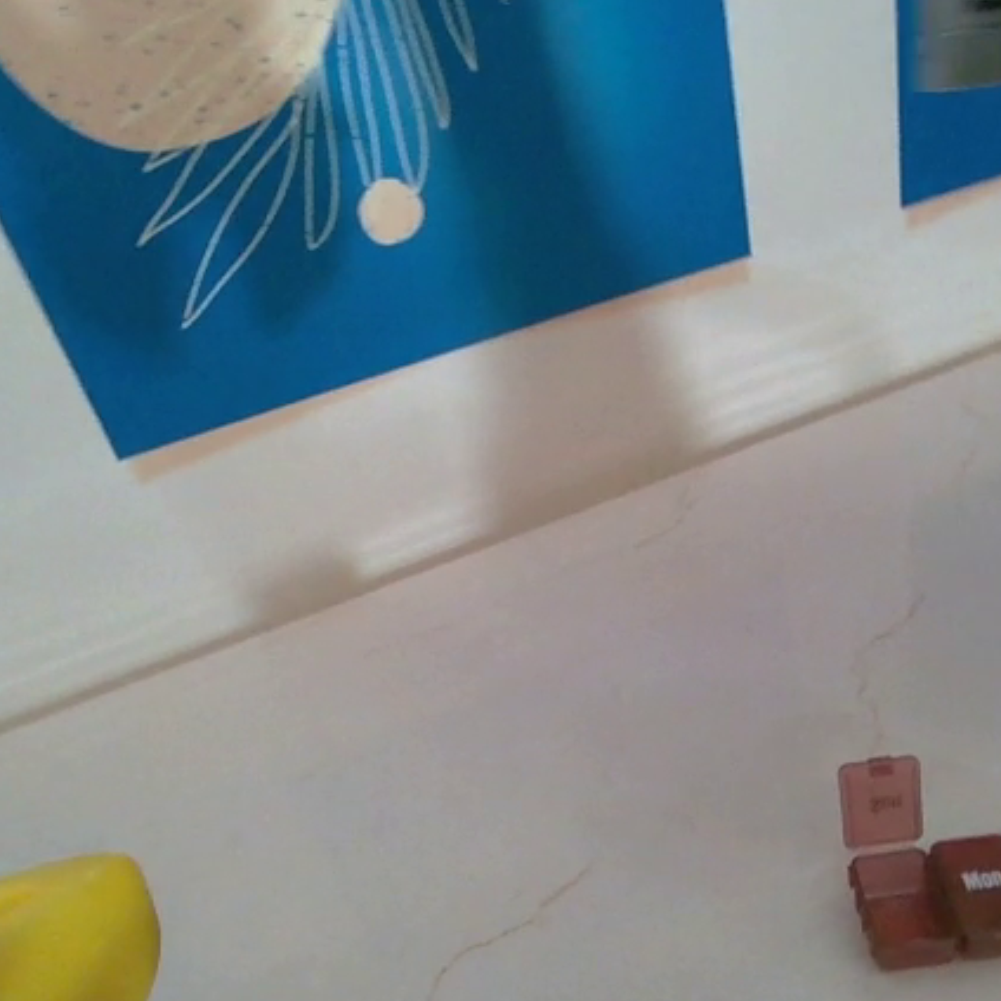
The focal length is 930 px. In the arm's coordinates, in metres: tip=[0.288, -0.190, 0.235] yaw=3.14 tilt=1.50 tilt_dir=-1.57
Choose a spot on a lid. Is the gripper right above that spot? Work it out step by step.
Lid: at (877, 789)
Going straight down, the gripper lands: below the image
Gap right in the image: about 0.066 m
Gap up in the image: about 0.175 m
Image right, in the arm's axes = (cos(yaw), sin(yaw)) = (cos(3.14), sin(3.14)) = (-1.000, 0.002)
Image up, in the arm's axes = (-sin(yaw), cos(yaw)) = (-0.002, -1.000)
Move = gap right * image right + gap up * image up = 0.066 * (-1.000, 0.002) + 0.175 * (-0.002, -1.000) = (-0.066, -0.175) m
Goal = tip + move = (0.288, -0.190) + (-0.066, -0.175) = (0.222, -0.365) m
Distance to move = sqrt((-0.066)^2 + (-0.175)^2) = 0.187 m
Lined up (within 0.02 m)? 0.187 >= 0.02, so no
